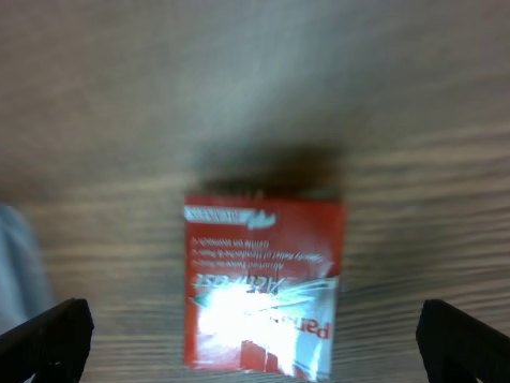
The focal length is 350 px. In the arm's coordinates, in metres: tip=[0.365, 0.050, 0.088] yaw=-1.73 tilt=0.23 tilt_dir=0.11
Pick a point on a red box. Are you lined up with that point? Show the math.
Red box: at (264, 241)
Going straight down, the gripper lands at: (258, 243)
Gap right in the image ≈ 0.002 m
Gap up in the image ≈ 0.000 m
Image right, in the arm's axes = (cos(yaw), sin(yaw)) = (cos(-1.73), sin(-1.73)) = (-0.159, -0.987)
Image up, in the arm's axes = (-sin(yaw), cos(yaw)) = (0.987, -0.159)
Move = gap right · image right + gap up · image up = 0.002 · (-0.159, -0.987) + 0.000 · (0.987, -0.159) = (0.000, -0.002) m
Goal = tip + move = (0.365, 0.050) + (0.000, -0.002) = (0.365, 0.048) m
Length of the move = √(0.000² + (-0.002)²) = 0.002 m
Lined up (within 0.02 m)? 0.002 < 0.02, so yes
